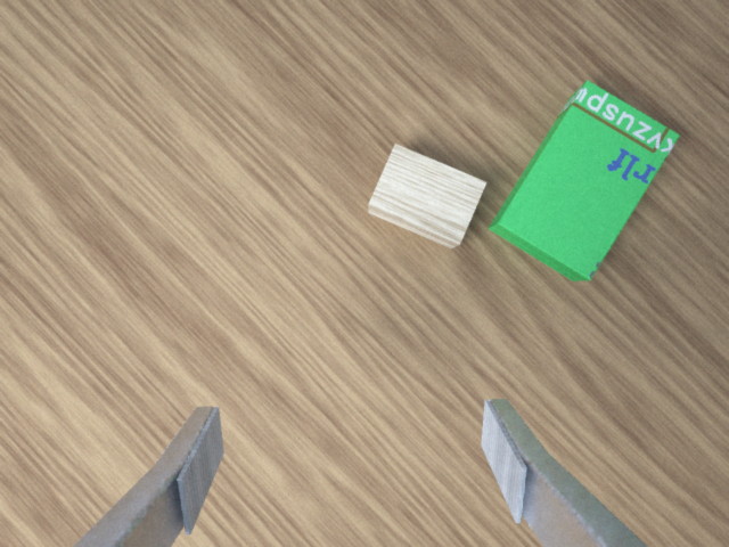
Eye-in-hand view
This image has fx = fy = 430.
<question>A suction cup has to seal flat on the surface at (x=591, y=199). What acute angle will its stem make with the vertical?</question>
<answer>0 deg</answer>
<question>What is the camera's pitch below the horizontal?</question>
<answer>87 deg</answer>
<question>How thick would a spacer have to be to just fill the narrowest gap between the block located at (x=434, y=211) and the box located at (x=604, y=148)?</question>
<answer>12 millimetres</answer>
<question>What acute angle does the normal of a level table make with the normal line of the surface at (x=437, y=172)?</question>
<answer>0 deg</answer>
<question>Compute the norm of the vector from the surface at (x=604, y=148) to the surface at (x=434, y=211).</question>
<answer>83 millimetres</answer>
